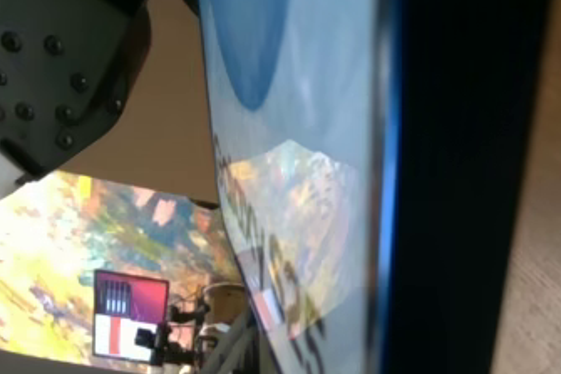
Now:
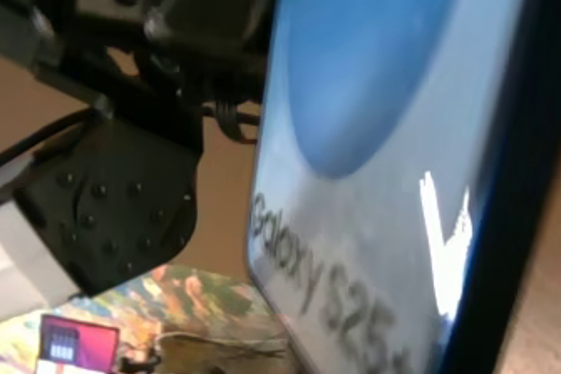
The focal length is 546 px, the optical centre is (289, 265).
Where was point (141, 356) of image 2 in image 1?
[191, 306]
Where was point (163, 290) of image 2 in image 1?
[209, 242]
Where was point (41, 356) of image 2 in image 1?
[97, 310]
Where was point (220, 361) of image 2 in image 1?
hidden
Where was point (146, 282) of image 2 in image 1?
[191, 235]
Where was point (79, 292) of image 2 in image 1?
moved
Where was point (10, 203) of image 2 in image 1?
moved
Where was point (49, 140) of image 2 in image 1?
moved
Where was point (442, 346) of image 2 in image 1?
on the gripper
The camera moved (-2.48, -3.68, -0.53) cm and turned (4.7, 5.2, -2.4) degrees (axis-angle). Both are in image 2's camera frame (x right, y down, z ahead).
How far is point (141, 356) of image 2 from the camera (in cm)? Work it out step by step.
Same point in image 1: (191, 306)
Lens distortion: small
With the camera's turn undone = (191, 306) rotated by (-4.7, -5.2, 2.4) degrees = (135, 347)
Parallax in y = 347 - 356 = -9 px, too small to triangulate
Estimated depth ≈ 248.8 cm
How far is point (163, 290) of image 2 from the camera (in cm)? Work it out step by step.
Same point in image 1: (209, 242)
Lens distortion: small
With the camera's turn undone = (209, 242) rotated by (-4.7, -5.2, 2.4) degrees = (158, 282)
Parallax in y = 282 - 290 = -8 px, too small to triangulate
Estimated depth ≈ 268.2 cm
